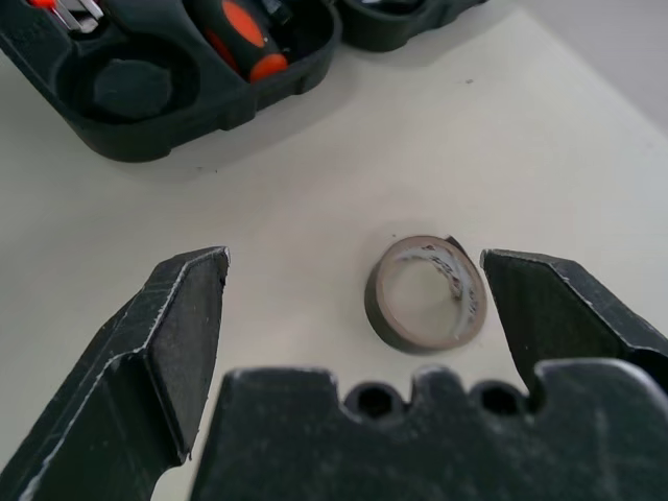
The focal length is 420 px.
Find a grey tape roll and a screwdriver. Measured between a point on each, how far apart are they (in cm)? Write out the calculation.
Grey tape roll: pixel (444, 253), depth ≈ 18.9 cm
Screwdriver: pixel (228, 25), depth ≈ 19.7 cm
Difference in the image plane ≈ 14.8 cm
Depth difference = 19.7 − 18.9 = 0.8 cm
Total distance = √(difference in the image plane² + depth difference²) = √(14.8² + 0.8²) = 14.8 cm
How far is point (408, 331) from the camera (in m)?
0.169
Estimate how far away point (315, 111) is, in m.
0.218
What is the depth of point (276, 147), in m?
0.206
